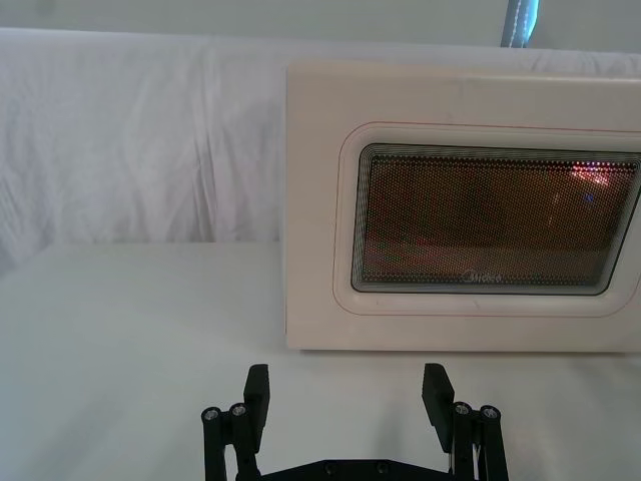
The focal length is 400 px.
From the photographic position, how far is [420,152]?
29.8cm

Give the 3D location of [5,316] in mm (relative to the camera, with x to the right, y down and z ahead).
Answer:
(-340, 80, 420)

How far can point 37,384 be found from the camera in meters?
0.33

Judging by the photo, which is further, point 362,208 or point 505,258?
point 505,258

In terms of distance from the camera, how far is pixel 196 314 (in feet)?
1.44

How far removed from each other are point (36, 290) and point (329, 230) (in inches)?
15.29

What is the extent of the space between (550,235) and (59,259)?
0.60 m

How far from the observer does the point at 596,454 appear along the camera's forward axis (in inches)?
11.15

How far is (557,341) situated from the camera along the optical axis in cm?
37.3

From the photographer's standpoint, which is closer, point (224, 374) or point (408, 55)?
point (224, 374)

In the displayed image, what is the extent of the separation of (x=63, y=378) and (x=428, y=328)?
1.063 feet

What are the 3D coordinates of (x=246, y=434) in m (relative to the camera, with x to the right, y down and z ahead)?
(-0.030, 0.077, 0.156)

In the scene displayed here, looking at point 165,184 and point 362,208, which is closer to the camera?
point 362,208

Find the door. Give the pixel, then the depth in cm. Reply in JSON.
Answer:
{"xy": [460, 216], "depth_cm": 32.4}

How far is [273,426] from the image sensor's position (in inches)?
11.84

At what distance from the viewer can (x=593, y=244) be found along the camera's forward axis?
339mm

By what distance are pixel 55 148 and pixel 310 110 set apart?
0.54 meters

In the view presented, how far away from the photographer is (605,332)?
0.37 m
